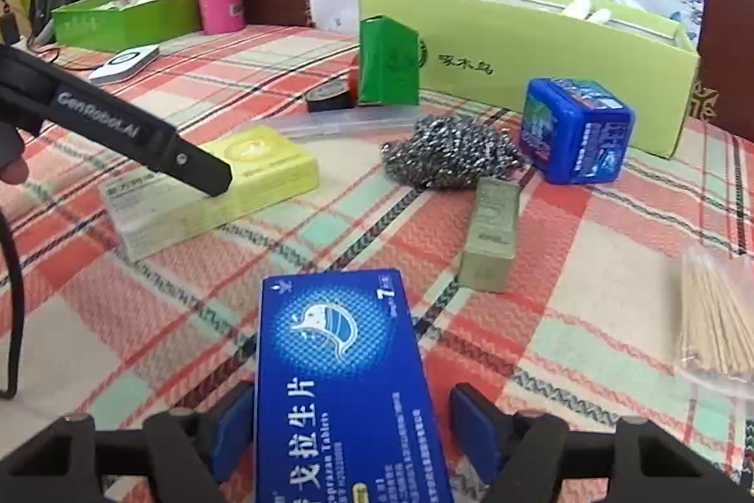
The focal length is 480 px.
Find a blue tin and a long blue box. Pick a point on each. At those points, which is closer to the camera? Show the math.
Blue tin: pixel (577, 130), depth ≈ 24.8 cm
Long blue box: pixel (345, 427), depth ≈ 12.2 cm
Compare the depths: 12.2 < 24.8
Closer to the camera: long blue box
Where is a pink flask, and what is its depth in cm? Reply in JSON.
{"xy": [221, 5], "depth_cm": 59.7}
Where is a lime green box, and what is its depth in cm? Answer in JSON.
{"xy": [491, 34], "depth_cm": 32.0}
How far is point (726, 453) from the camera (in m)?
0.14
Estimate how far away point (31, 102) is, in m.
0.14
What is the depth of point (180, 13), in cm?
60.3
